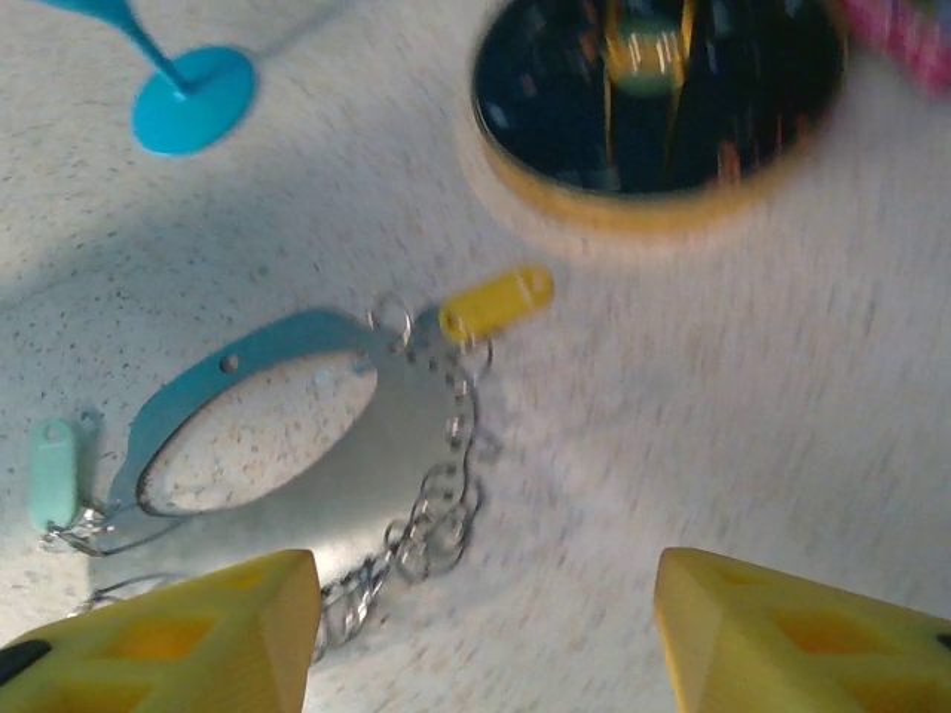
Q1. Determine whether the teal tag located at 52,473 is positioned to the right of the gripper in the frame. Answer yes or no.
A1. No

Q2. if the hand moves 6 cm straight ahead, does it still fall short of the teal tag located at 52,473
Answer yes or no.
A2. Yes

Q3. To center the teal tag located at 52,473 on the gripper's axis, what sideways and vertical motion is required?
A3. Left 18.5 cm, down 8.0 cm

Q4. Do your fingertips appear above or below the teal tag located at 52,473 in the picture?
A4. Below

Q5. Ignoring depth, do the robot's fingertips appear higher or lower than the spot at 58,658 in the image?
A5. Higher

